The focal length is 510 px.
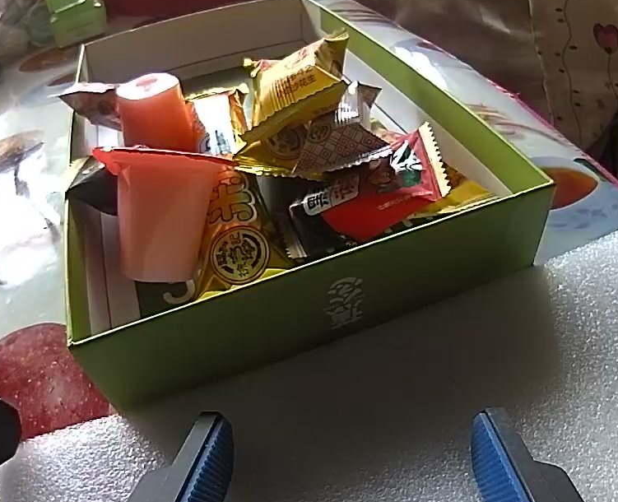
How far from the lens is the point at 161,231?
15.4cm

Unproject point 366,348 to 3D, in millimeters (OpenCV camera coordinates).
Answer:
(16, 28, 143)

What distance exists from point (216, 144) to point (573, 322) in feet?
0.472

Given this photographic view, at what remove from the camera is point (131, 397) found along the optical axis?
13.3cm

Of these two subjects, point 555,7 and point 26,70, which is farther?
point 555,7

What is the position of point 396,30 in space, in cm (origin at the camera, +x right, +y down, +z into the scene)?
(6.2, -16.5, 34.8)

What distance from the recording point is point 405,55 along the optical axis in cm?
30.6

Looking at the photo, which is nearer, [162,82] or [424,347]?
[424,347]

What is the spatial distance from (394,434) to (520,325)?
0.171ft

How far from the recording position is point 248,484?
0.382 ft

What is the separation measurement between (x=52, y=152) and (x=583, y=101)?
56.5 centimetres

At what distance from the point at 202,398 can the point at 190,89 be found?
207 millimetres

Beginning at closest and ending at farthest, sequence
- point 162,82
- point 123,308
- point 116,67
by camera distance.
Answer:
1. point 123,308
2. point 162,82
3. point 116,67

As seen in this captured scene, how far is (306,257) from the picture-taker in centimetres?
16.3

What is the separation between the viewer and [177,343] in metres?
0.126

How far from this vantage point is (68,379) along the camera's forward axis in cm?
15.0

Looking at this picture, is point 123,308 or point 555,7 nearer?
point 123,308

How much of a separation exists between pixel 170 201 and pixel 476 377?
4.12 inches

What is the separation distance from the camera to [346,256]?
128mm

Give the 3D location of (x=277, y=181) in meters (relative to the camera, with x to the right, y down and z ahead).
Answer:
(-0.011, -0.025, 0.179)

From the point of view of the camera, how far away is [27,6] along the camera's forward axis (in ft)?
1.386

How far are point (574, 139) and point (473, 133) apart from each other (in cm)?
44.9

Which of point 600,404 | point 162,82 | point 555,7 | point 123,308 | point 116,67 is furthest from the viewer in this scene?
point 555,7
